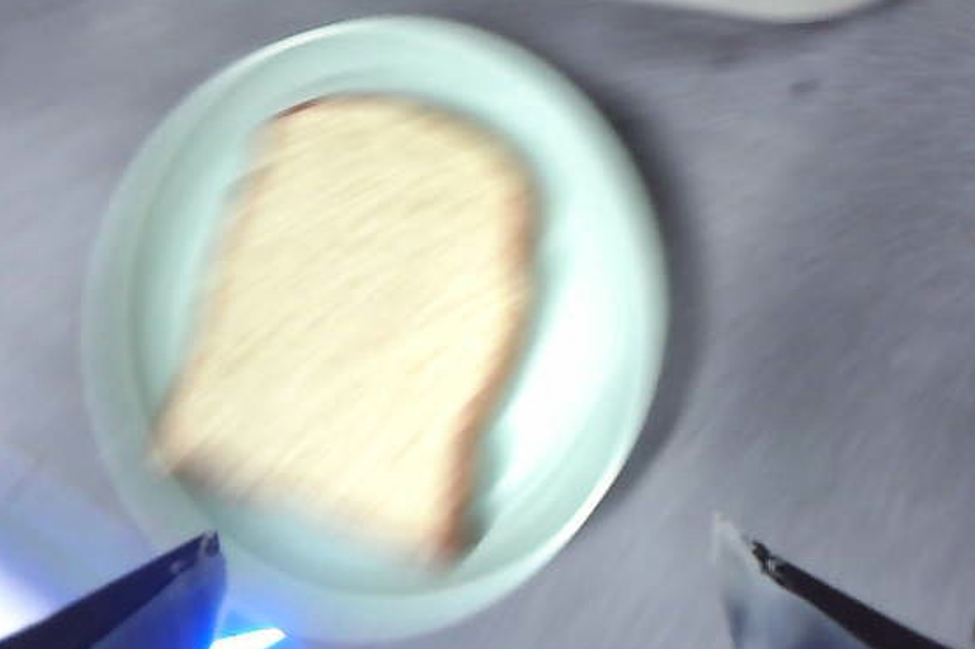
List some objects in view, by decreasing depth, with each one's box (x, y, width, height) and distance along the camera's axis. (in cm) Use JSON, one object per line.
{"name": "bread slice", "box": [153, 97, 379, 464], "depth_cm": 26.6}
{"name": "light green plate", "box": [85, 18, 581, 622], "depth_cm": 25.8}

